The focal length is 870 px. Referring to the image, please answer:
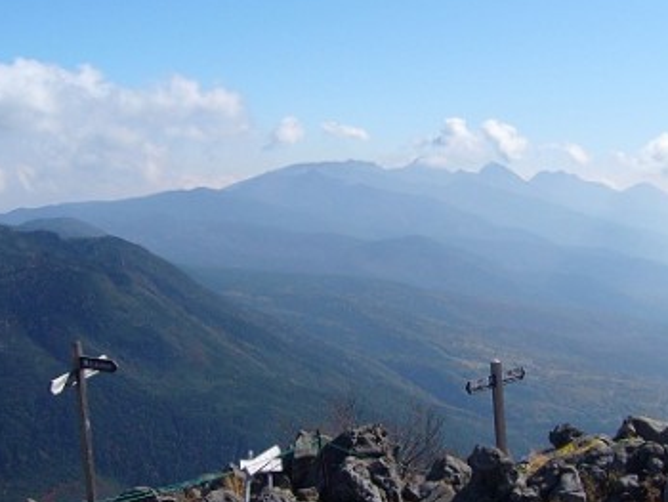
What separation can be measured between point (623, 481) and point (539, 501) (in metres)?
1.23

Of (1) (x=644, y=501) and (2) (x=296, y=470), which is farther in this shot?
(2) (x=296, y=470)

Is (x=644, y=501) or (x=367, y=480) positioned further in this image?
(x=367, y=480)

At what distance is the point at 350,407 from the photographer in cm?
3424

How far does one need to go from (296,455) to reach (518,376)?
879 centimetres

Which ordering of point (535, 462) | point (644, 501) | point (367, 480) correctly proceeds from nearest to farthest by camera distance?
1. point (644, 501)
2. point (367, 480)
3. point (535, 462)

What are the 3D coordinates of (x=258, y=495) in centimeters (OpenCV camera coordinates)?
(-111, 367, 1314)

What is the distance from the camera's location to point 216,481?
1537cm

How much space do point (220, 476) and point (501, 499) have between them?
5507 millimetres

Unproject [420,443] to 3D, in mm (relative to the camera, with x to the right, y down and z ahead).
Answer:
(3509, 7785, 34839)

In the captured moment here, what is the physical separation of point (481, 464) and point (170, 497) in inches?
213

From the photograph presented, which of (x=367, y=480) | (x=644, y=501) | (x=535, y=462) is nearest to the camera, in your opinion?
(x=644, y=501)

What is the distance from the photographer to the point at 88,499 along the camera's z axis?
13.8 metres

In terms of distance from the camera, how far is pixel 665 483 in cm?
1143

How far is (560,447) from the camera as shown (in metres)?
17.5

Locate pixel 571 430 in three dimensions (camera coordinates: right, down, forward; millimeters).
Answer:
(5198, 3940, 18675)

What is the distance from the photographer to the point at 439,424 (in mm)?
41436

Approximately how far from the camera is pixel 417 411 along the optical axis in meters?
45.4

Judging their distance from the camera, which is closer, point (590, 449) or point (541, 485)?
point (541, 485)

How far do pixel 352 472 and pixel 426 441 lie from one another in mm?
20798

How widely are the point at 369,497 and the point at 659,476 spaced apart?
13.8ft

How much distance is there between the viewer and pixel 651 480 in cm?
1158

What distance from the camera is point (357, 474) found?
44.0ft
